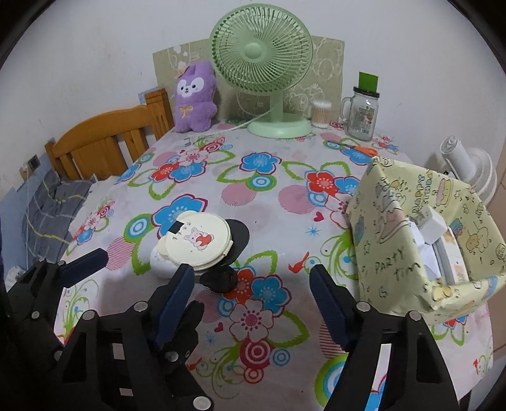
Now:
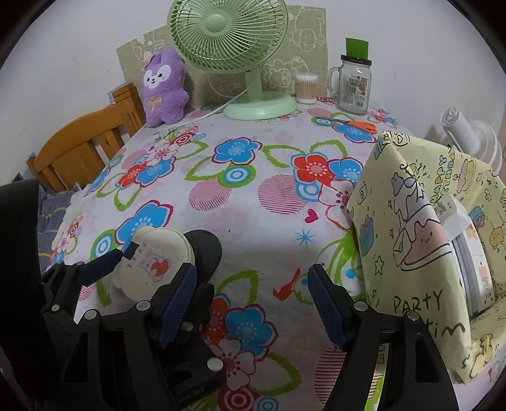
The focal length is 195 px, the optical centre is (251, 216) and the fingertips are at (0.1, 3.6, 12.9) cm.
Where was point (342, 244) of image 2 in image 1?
[341, 238]
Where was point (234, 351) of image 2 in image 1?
[257, 309]
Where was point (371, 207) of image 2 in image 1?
[363, 209]
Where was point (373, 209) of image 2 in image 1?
[364, 210]
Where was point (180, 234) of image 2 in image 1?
[221, 217]
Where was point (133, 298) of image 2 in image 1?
[178, 261]
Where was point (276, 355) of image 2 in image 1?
[290, 313]
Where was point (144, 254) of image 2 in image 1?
[189, 230]
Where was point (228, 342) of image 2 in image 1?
[252, 302]
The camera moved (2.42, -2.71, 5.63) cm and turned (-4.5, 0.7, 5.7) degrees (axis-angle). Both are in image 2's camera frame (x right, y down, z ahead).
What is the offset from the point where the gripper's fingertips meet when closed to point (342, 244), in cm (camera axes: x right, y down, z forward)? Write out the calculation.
In image 1: (341, 238)
Lens distortion: small
Corrected for the turn = (341, 238) rotated by (4.5, -0.7, -5.7) degrees = (339, 214)
Disparity in y = 214 - 244 = -30 px
Pixels from centre = 214 - 216 = -2 px
Depth = (focal length * move down - pixels from centre * move ahead) / disparity = (195 * (-2.71) - (-2) * 5.63) / (-30) = (-528.45 - (-11.26)) / (-30) = -517.19 / (-30) = 17.2 cm
Right of the camera ≈ 8.7 cm
Down from the camera ≈ 2.7 cm
Offset = (right, down, depth) - fingertips = (8.7, 2.7, 17.2) - (0.1, 3.6, 12.9) = (8.6, -0.9, 4.3) cm
Would the fingertips close on that exact spot? no
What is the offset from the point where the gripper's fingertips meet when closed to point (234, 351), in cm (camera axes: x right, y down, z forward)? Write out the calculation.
In image 1: (257, 309)
Lens distortion: too large to triangulate
Estimated depth ≈ 12.0 cm
Right of the camera ≈ -1.3 cm
Down from the camera ≈ 10.1 cm
Offset = (right, down, depth) - fingertips = (-1.3, 10.1, 12.0) - (0.1, 3.6, 12.9) = (-1.4, 6.5, -0.9) cm
Would the fingertips close on that exact spot? no
